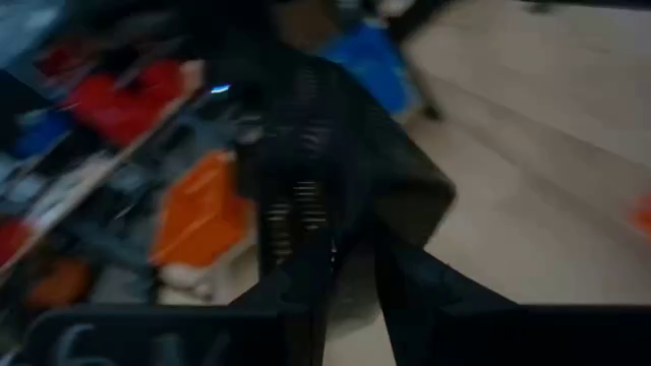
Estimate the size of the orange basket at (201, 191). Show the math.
Physical size ~ 17.6 cm
Edges: (192, 265), (221, 152)
Size in pixels = sqrt((221 - 192)**2 + (265 - 152)**2) = 117 px
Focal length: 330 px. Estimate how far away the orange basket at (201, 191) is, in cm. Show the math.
Depth = focal length * physical size / size in pixels = 330 * 17.6 / 117 = 49.6 cm
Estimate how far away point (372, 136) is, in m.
0.113
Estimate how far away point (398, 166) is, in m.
0.099
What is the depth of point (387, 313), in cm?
9.0
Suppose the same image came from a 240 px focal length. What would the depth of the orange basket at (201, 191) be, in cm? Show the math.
Depth = focal length * physical size / size in pixels = 240 * 17.6 / 117 = 36.1 cm
